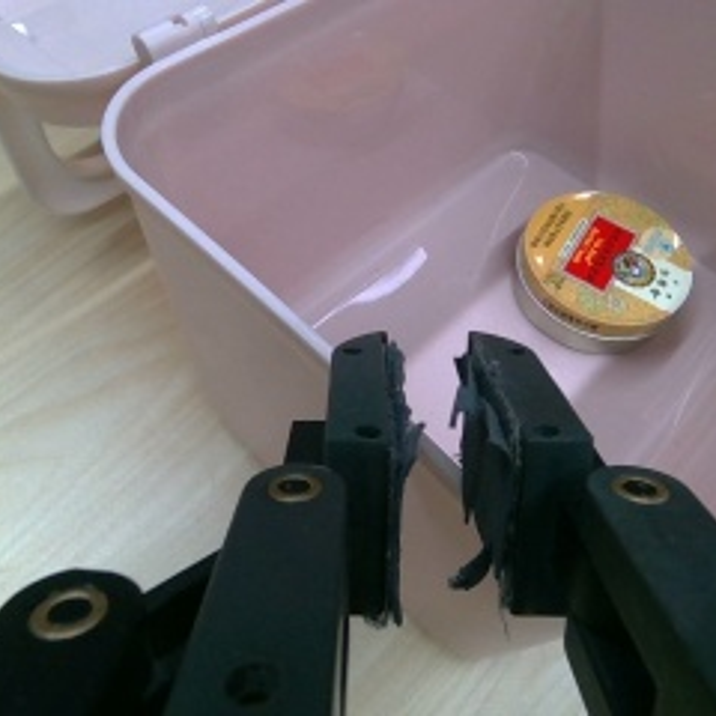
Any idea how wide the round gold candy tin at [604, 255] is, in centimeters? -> 7.0
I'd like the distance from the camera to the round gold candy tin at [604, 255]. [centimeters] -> 26.4
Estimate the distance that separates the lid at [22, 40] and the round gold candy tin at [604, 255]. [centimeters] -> 21.5
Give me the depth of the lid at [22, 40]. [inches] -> 7.0
